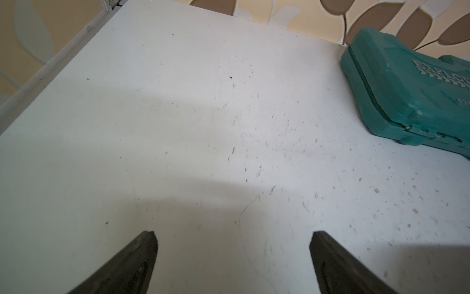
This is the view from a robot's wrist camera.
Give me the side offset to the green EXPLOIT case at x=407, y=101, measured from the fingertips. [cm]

From here, 20 centimetres to the right.

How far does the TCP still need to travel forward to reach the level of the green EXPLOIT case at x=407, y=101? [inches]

About 5 inches along the axis.

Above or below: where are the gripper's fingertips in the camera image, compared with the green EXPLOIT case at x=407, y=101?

In the camera image, the gripper's fingertips are below the green EXPLOIT case at x=407, y=101.

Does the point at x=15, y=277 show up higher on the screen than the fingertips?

No.

